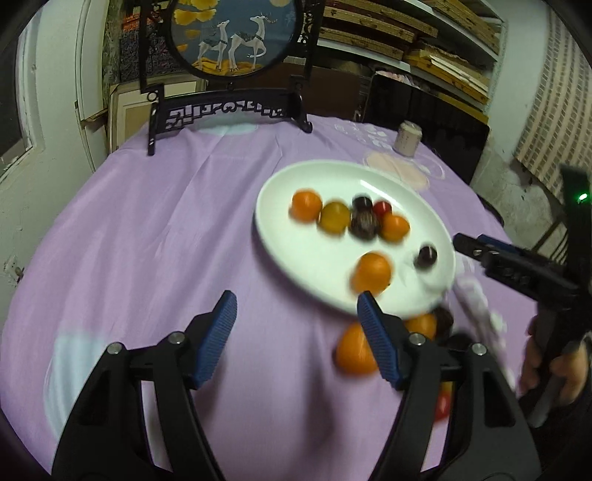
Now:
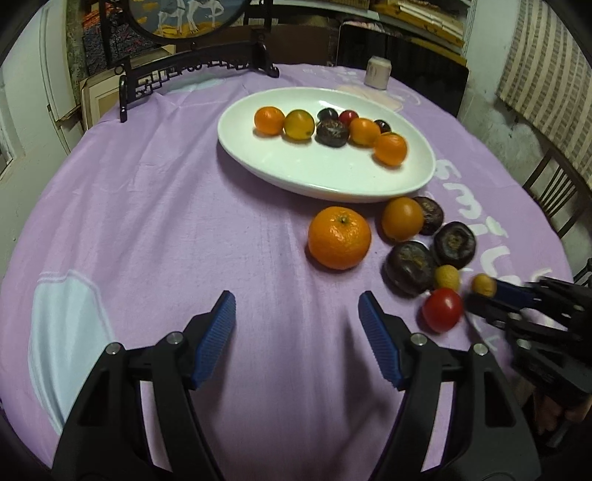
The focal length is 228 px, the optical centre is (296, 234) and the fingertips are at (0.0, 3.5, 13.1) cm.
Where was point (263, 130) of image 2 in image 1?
[300, 215]
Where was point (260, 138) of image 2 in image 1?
[295, 224]
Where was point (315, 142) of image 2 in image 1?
[348, 234]
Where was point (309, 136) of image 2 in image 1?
[343, 229]
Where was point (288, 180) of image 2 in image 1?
[320, 289]
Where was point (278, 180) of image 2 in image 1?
[311, 288]
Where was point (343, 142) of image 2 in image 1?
[374, 235]
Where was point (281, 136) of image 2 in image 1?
[316, 223]
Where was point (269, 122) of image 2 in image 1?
[307, 210]
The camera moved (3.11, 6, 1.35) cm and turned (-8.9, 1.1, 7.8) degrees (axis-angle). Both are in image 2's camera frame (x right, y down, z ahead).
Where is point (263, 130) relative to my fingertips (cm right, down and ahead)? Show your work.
Match in image 1: (300, 215)
Lens distortion: too large to triangulate
Depth: about 24.0 cm
Right of the camera: about -3.7 cm
Down from the camera: about -12.0 cm
Offset = (right, down, depth) - fingertips = (-3.7, -12.0, 24.0) - (0.0, 3.5, 13.1) = (-3.7, -15.5, 10.9) cm
If I closed now, would that point be between the fingertips? no
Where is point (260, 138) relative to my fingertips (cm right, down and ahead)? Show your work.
Match in image 1: (295, 224)
Lens distortion: too large to triangulate
Depth: about 24.6 cm
Right of the camera: about -4.1 cm
Down from the camera: about -11.1 cm
Offset = (right, down, depth) - fingertips = (-4.1, -11.1, 24.6) - (0.0, 3.5, 13.1) = (-4.1, -14.6, 11.5) cm
If I closed now, would that point be between the fingertips? no
